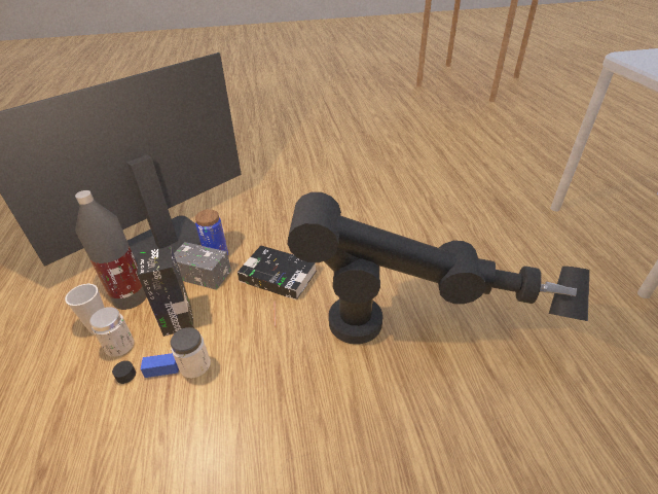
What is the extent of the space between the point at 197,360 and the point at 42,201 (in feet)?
1.687

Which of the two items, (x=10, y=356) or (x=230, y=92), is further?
(x=230, y=92)

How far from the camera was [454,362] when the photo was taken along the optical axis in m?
0.928

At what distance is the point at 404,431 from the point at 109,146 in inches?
35.98

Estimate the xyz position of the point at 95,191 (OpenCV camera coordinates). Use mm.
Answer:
(-570, -134, 1046)

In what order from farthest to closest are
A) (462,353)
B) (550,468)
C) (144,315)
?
(144,315), (462,353), (550,468)

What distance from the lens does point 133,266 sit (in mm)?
1027

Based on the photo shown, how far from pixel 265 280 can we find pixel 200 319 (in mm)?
181

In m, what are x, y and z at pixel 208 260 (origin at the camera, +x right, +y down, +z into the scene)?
(-0.308, 0.035, 1.095)

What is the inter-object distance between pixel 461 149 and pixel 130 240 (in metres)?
1.227

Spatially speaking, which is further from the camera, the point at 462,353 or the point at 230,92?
the point at 230,92

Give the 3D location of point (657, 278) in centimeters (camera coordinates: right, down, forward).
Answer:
(77.6, 7.4, 101.4)

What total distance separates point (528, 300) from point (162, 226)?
94.7 cm

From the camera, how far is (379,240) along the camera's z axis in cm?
84.6

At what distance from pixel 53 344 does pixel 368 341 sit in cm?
72.4

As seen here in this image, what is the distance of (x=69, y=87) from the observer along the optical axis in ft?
7.558

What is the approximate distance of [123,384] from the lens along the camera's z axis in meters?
0.905

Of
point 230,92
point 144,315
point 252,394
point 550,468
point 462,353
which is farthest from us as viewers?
point 230,92

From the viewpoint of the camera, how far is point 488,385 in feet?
2.901

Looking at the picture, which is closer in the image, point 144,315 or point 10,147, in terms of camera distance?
point 10,147

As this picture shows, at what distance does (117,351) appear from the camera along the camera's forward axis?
3.095ft

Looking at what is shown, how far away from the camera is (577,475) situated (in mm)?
746

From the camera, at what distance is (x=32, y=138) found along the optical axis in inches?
35.52
